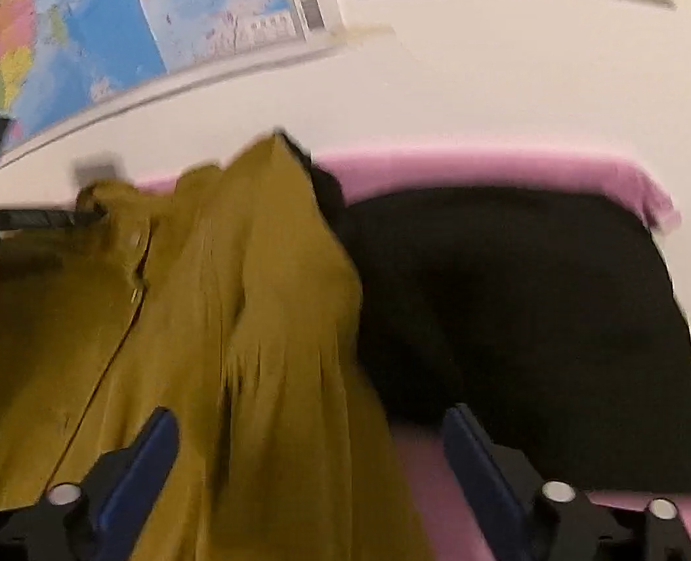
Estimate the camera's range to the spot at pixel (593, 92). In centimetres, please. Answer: The camera is 25.4 cm from the spot at pixel (593, 92).
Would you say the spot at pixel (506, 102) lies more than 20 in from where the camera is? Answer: No
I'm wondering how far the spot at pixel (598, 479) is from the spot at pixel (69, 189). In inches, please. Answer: They're about 24.3 in apart.
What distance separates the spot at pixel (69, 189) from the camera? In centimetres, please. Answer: About 44.7 cm from the camera.
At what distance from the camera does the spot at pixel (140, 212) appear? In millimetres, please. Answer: Around 361 mm.
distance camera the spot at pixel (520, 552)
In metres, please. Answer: Depth: 0.067 m.
